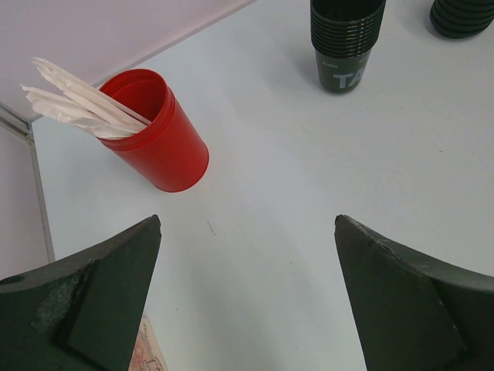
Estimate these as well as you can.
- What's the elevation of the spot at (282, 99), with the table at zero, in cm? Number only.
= 0.0
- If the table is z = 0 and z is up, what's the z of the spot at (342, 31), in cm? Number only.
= 13.3
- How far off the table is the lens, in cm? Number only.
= 40.7
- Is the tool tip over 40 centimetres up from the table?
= no
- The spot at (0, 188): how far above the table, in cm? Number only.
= 4.7
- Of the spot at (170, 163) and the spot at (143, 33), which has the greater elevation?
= spot at (170, 163)
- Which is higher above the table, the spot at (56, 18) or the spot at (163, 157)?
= spot at (56, 18)
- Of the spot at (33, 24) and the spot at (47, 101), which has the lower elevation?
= spot at (33, 24)
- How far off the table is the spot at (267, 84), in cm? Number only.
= 0.0
